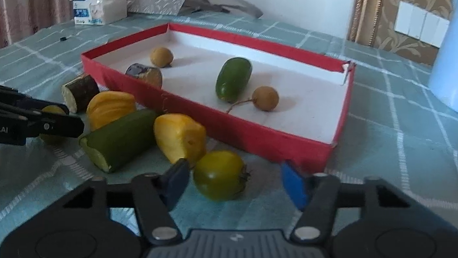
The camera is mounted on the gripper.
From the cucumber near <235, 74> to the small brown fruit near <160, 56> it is 11.3 cm.
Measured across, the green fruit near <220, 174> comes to 3.4 cm.
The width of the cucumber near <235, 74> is 3.2 cm.
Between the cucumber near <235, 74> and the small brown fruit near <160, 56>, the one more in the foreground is the cucumber.
